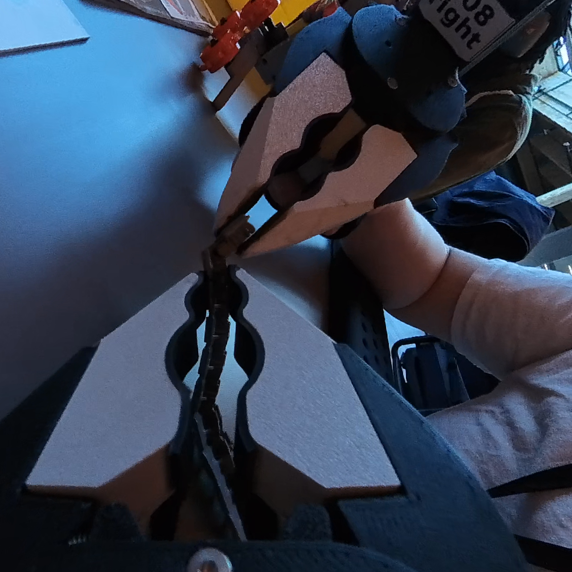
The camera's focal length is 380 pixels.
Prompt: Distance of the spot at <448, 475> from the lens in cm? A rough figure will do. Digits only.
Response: 7

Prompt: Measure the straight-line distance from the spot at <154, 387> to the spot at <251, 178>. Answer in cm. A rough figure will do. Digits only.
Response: 10

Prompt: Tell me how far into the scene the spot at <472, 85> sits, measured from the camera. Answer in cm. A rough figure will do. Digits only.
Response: 97

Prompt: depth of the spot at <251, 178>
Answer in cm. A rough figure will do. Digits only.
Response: 15

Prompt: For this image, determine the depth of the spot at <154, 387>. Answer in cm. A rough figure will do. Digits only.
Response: 8

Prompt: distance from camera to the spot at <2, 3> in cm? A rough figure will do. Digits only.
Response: 15

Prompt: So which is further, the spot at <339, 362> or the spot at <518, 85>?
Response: spot at <518, 85>

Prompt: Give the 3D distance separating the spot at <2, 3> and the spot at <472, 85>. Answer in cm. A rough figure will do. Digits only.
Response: 102

